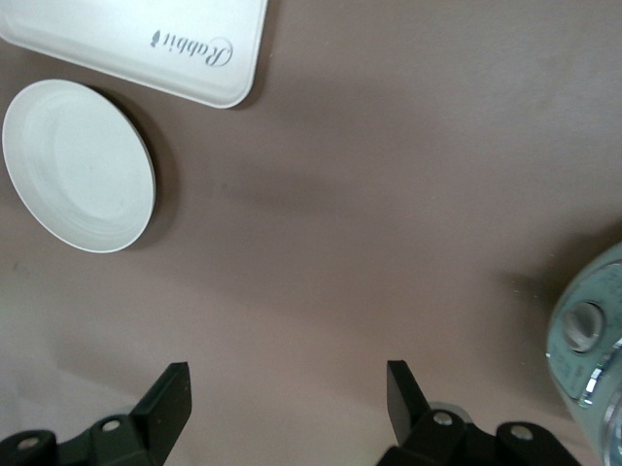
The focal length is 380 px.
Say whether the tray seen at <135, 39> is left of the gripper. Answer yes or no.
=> Yes
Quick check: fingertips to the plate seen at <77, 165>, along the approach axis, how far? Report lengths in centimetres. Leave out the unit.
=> 30.0
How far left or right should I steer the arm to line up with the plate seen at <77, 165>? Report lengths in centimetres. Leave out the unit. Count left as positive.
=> 26.9
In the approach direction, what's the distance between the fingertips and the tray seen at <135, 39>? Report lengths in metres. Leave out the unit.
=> 0.241
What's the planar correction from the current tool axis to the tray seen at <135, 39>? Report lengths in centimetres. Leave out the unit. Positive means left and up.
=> (16.6, 23.0)
